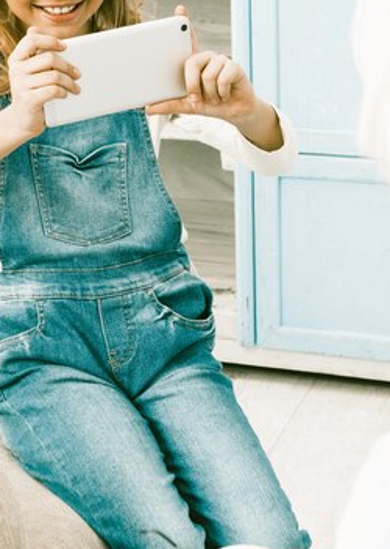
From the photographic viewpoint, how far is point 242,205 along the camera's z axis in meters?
2.73

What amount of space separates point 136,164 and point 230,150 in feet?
0.44

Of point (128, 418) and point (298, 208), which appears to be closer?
point (128, 418)

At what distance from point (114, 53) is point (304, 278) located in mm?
1135

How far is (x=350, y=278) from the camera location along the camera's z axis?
108 inches

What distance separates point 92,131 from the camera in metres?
1.88

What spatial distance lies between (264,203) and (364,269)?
0.74 ft

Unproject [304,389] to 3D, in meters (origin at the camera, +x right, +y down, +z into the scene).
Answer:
(0.22, 0.23, 2.83)

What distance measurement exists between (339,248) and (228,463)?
1.03 metres

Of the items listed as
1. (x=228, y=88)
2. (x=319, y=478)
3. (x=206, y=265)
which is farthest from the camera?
(x=206, y=265)

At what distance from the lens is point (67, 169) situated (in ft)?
6.10

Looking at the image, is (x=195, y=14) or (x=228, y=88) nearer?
(x=228, y=88)

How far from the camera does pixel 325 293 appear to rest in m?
2.76

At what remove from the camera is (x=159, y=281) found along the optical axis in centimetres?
185

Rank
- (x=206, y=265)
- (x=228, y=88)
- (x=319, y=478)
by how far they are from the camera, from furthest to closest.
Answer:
(x=206, y=265), (x=319, y=478), (x=228, y=88)

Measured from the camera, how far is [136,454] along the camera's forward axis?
5.61 ft

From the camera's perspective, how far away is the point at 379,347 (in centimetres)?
275

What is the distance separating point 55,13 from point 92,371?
0.46m

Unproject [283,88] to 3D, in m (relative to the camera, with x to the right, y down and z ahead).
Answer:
(0.16, -0.34, 2.63)

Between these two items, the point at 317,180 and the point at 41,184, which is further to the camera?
the point at 317,180

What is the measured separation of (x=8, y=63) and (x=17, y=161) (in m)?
0.17

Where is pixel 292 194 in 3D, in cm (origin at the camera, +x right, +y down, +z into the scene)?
(18, -15, 270)

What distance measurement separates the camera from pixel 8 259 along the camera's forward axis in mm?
1837
